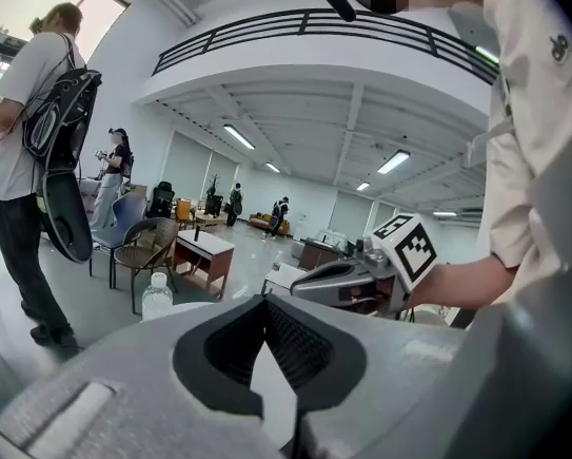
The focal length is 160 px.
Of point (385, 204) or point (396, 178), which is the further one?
point (385, 204)

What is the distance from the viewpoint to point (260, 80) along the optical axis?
1577 mm

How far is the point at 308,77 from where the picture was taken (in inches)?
46.90

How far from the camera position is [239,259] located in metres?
3.235

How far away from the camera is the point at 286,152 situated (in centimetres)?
426.2

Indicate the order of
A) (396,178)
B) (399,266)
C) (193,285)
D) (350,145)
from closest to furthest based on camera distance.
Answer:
(399,266)
(193,285)
(350,145)
(396,178)

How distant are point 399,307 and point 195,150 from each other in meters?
4.995

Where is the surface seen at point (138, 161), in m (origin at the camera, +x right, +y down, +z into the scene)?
(-3.101, -1.402, 2.368)

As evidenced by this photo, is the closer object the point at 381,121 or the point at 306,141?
the point at 381,121

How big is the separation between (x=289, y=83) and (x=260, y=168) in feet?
11.277

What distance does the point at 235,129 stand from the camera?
2684 mm

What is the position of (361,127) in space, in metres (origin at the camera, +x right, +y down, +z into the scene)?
(1.264, -1.613, 2.190)

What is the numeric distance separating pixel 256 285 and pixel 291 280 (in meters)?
1.308

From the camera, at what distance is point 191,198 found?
422.8 centimetres

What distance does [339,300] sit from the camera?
19.0cm

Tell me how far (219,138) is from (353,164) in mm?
3951

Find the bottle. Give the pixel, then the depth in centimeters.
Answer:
(156,294), 25.4 centimeters

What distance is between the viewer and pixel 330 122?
7.694 ft
